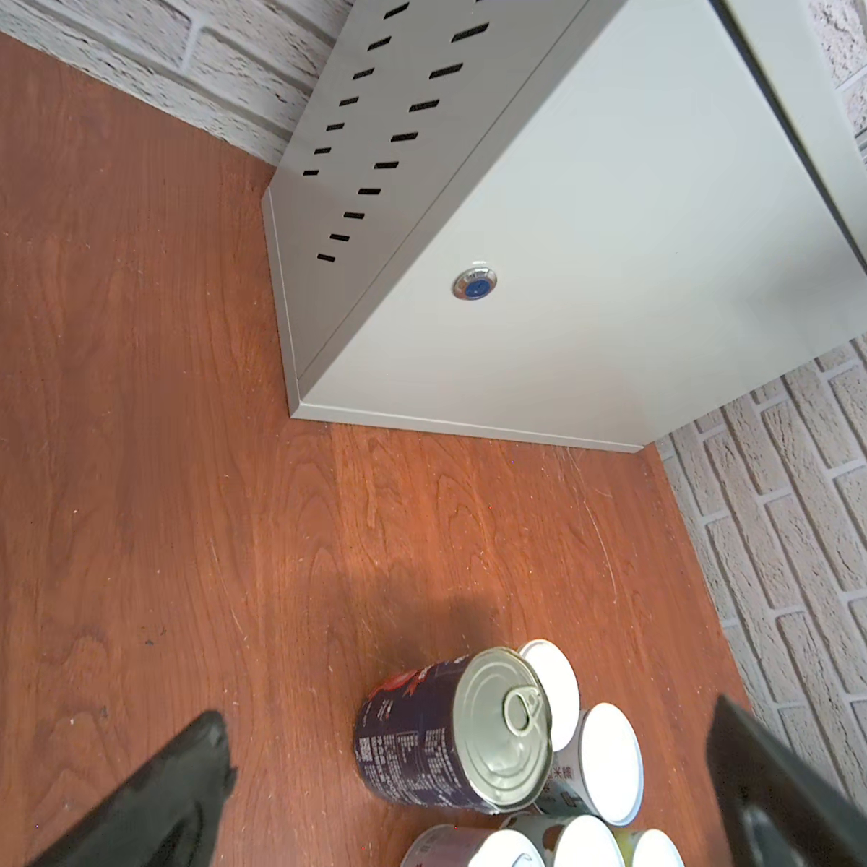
(1) Report the depth value at the navy can seen at (451, 732). Give it in millimeters. Format: JSON
Solution: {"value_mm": 246}
(2) What length does the navy can seen at (451, 732) have in millimeters? Format: JSON
Solution: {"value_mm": 123}
